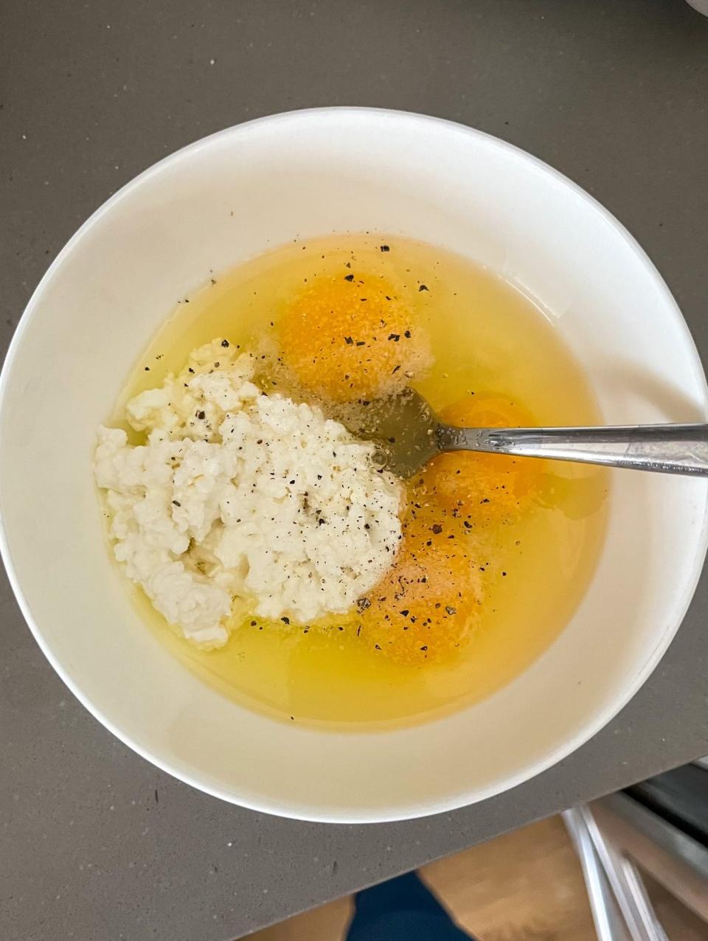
Distance, the surface at (124, 588) to the egg yolk at (425, 589)? Reply in plain English.
Answer: It comes to 7.6 centimetres.
From the camera, how far is the egg yolk at (425, 589)? Reply in plain English.
Answer: I'd estimate 26.9 centimetres.
what depth is the cottage cheese at
Reply in plain English.
Answer: Estimated at 25.6 centimetres.
Estimate the true distance between the cottage cheese at (244, 501) and the surface at (633, 97). Reply in plain English.
Answer: Somewhere around 14.3 centimetres.
